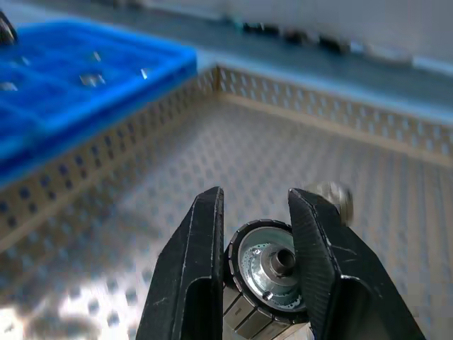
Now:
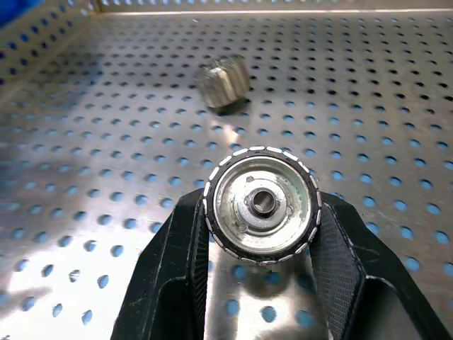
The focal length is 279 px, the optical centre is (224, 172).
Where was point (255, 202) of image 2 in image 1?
moved
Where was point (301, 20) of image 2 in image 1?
[396, 160]
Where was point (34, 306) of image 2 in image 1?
out of view
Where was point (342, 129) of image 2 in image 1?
[437, 297]
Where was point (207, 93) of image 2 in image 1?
hidden
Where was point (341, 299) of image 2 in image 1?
on the gripper
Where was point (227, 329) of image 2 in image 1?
out of view
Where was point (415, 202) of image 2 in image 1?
out of view
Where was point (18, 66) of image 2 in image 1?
[147, 128]
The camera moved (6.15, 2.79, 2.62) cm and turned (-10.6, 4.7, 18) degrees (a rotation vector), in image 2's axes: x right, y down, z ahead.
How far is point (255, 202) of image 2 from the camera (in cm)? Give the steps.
Match in image 1: it moved, so can't triangulate
Estimated depth ≈ 8.7 cm
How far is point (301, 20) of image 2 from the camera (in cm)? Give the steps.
Match in image 1: (396, 160)
Lens distortion: small
Without the rotation = (396, 160) rotated by (10.6, -4.7, -18) degrees = (353, 60)
Parallax in x = 353 − 301 = 52 px
Pixels from centre = 353 − 224 = 129 px
Depth = (focal length × move right − pixels from centre × move ahead) ÷ parallax = (279 × 6.15 − 129 × 2.62) ÷ 52 = (1715.85 − 337.98) ÷ 52 = 1377.87 ÷ 52 = 26.5 cm
